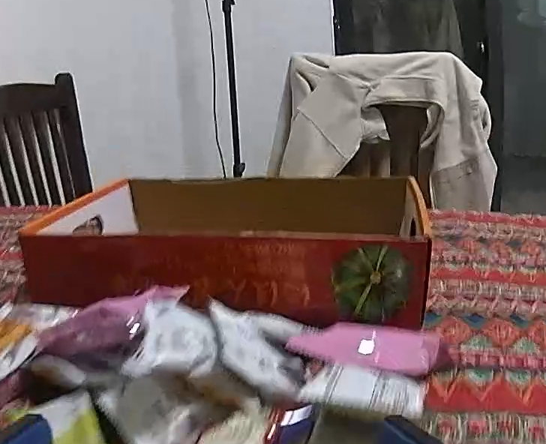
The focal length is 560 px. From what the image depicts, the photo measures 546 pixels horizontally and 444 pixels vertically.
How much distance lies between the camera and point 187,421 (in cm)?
25.1

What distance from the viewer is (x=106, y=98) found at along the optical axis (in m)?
1.537

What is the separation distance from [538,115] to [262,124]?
123.2cm

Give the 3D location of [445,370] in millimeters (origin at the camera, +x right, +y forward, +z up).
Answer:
(109, 328, -90)

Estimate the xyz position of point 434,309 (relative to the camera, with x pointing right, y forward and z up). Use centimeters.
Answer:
(12.7, 41.8, -6.5)

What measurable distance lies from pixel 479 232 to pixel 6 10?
3.453ft

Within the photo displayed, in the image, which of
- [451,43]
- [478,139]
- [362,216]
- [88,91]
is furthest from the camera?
[451,43]

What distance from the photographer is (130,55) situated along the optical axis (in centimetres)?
167.7

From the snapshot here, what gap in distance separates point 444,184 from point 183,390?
1142mm

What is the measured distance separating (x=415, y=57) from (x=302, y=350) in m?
1.145

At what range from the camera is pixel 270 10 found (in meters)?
1.906

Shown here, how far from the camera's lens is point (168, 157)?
197.9cm

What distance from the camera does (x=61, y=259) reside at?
418 millimetres

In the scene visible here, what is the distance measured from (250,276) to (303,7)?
172.5 centimetres

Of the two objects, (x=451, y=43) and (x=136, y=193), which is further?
(x=451, y=43)

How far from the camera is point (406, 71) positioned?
128.1cm

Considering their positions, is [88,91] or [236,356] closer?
[236,356]

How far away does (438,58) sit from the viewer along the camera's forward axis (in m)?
1.257

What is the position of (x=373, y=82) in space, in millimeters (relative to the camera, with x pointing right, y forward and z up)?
(246, 1307, 340)

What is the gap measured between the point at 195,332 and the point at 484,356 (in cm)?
19.7

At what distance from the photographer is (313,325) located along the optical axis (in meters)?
0.397

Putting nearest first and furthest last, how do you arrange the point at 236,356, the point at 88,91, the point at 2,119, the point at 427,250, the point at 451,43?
1. the point at 236,356
2. the point at 427,250
3. the point at 2,119
4. the point at 88,91
5. the point at 451,43

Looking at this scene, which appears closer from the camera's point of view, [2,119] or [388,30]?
[2,119]
